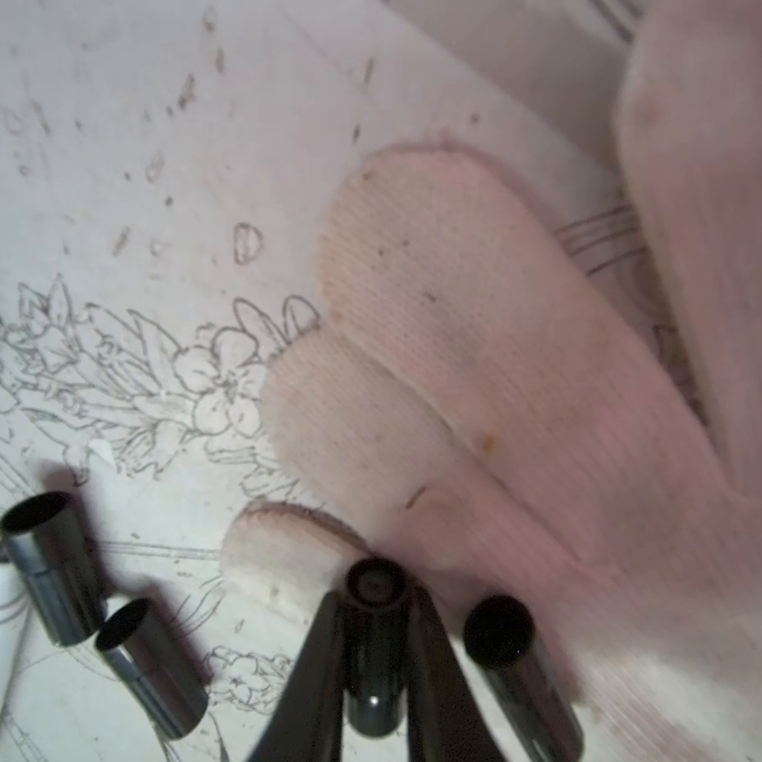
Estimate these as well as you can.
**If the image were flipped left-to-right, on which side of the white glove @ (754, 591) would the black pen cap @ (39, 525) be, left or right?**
right

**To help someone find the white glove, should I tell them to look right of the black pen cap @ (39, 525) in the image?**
yes

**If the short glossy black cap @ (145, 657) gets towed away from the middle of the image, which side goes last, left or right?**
right

